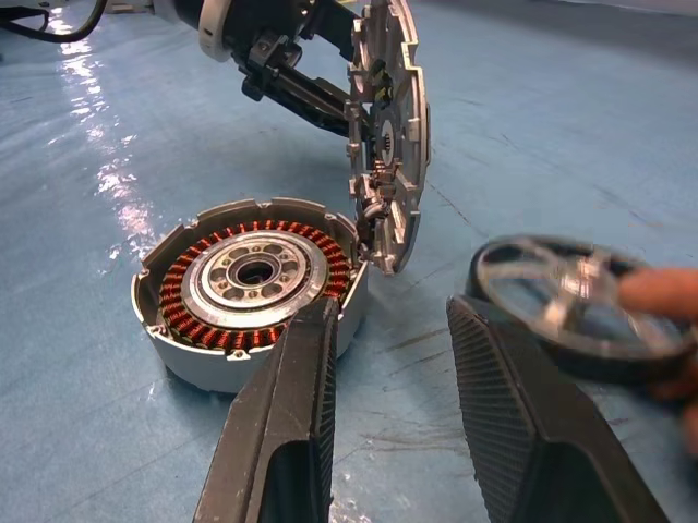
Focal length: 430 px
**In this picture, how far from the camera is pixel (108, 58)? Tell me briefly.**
Along the camera's viewing axis, pixel (108, 58) is 19.9 inches out.

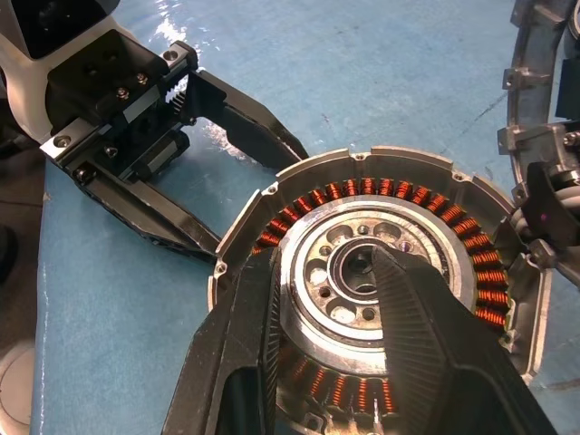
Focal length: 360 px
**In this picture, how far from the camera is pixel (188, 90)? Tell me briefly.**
Along the camera's viewing axis, pixel (188, 90) is 6.6 inches out.

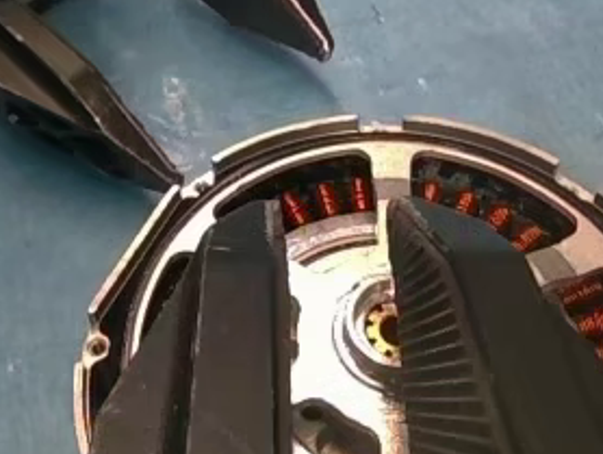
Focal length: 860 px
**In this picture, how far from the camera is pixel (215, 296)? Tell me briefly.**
Along the camera's viewing axis, pixel (215, 296) is 3.1 inches out.

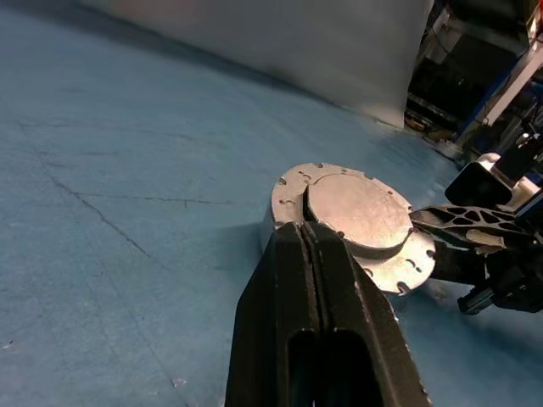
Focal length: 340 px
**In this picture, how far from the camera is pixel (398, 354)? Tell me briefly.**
Along the camera's viewing axis, pixel (398, 354) is 2.3 inches out.

